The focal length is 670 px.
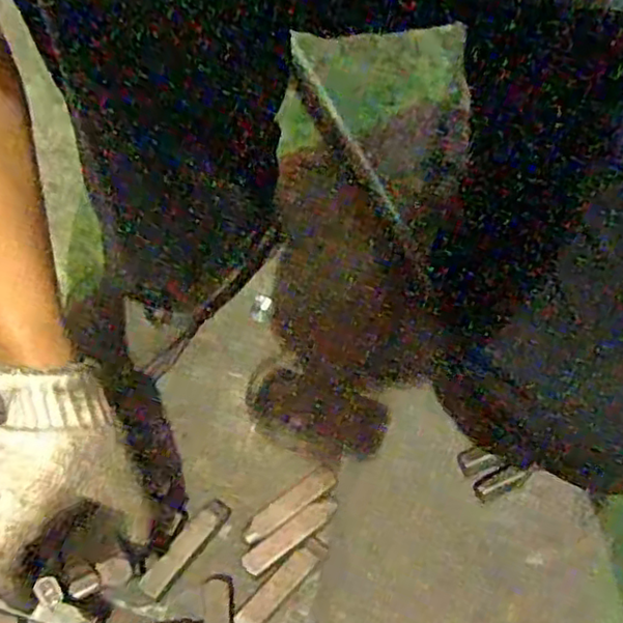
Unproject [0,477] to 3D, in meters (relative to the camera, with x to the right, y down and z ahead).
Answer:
(-0.183, 0.100, 0.386)

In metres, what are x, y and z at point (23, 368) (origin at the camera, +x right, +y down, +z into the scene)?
(-0.175, 0.038, 0.409)

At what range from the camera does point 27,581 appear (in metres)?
0.375

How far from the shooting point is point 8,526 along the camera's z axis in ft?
1.214

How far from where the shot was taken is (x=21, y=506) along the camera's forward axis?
0.373 m

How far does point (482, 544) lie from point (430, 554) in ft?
0.140

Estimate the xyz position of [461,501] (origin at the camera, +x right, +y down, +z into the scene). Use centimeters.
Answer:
(12.1, 15.6, 52.5)

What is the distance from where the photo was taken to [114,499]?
412 millimetres

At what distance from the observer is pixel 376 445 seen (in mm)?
554

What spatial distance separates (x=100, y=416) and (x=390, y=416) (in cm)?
24.8

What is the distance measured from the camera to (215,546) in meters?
0.503

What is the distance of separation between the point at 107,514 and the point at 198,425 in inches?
6.17

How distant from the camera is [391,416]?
0.566m

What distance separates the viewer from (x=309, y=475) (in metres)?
0.526

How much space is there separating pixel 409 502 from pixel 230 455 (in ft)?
0.499

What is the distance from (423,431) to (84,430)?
0.279 metres

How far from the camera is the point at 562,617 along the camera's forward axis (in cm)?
48.1
